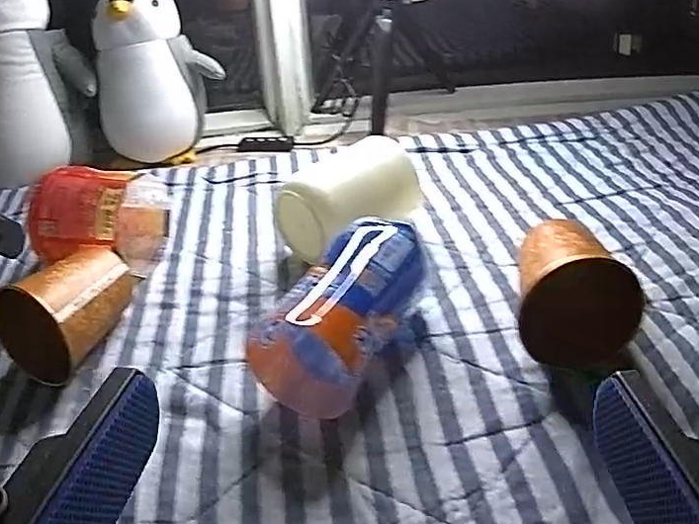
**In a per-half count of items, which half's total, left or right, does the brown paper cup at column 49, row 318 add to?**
left

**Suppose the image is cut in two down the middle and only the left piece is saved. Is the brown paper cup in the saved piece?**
yes

